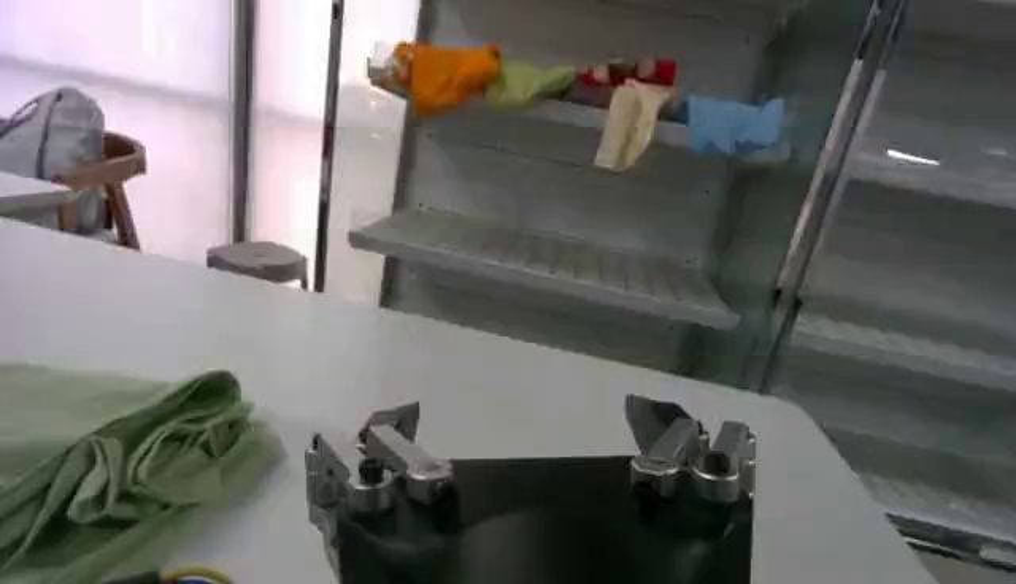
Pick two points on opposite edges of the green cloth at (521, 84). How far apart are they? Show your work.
True size ≈ 16.6 cm
Endpoints: (491, 84), (572, 84)
Size in pixels = 572 − 491 = 81 px
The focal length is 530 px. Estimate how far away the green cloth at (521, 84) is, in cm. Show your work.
Depth = focal length × true size / size in pixels = 530 × 16.6 / 81 = 108.6 cm
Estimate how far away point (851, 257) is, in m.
1.353
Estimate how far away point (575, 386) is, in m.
0.567
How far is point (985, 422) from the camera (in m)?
1.421
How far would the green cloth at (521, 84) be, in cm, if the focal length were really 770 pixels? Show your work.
Depth = focal length × true size / size in pixels = 770 × 16.6 / 81 = 157.8 cm
